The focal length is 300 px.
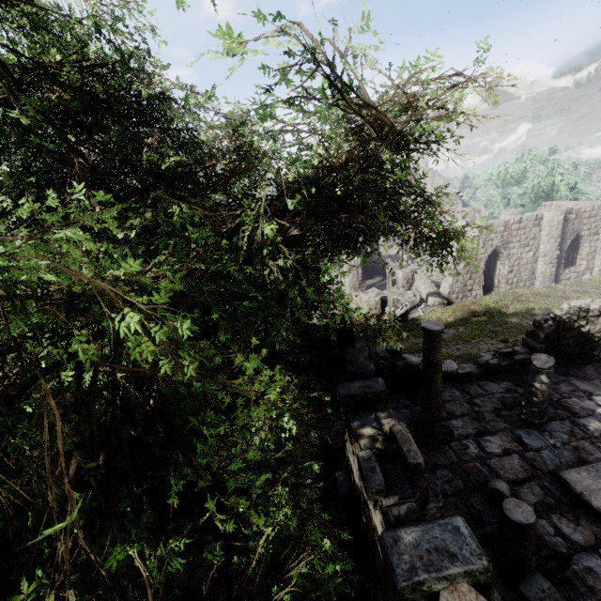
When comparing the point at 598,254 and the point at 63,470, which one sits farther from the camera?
the point at 598,254

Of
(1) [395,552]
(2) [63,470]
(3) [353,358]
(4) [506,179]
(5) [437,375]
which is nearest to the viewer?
(2) [63,470]

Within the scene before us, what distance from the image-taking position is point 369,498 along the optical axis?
340 cm

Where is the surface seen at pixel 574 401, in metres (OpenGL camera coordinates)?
(9.29, -3.43, -10.20)

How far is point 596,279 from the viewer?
23625 mm

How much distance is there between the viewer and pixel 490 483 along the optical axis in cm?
775

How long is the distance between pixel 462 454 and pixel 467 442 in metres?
0.54

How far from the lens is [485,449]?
9016mm

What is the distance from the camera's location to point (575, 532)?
264 inches

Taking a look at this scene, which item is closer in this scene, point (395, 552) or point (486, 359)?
point (395, 552)

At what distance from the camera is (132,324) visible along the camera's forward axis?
1.35 m

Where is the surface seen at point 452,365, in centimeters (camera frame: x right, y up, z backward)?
(618, -266, -1224)

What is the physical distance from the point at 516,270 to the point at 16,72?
28.8 metres

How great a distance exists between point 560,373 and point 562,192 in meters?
30.4

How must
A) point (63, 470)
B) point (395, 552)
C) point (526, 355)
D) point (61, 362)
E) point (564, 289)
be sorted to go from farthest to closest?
point (564, 289)
point (526, 355)
point (395, 552)
point (61, 362)
point (63, 470)

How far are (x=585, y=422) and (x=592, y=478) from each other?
8.59ft

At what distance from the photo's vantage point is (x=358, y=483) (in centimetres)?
497

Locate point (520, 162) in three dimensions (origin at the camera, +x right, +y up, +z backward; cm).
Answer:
(3062, 1913, -4178)

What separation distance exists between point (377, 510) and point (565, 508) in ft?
23.4

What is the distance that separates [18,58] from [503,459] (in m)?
12.2

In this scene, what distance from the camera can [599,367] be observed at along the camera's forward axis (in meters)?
11.6

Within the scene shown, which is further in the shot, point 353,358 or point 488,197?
point 488,197

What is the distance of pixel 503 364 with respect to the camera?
39.5 feet
